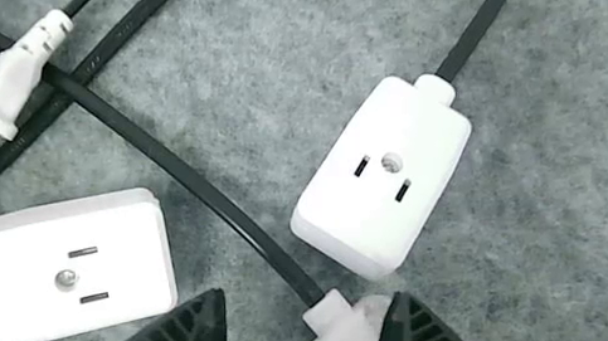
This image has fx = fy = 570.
**Tell me if the white plug at (364, 208) would slide into a 4 centimeters opening without touching the sides.**
yes

**Whats the length of the white plug at (364, 208)
Reply in plain English.**
Approximately 5.9 centimeters.

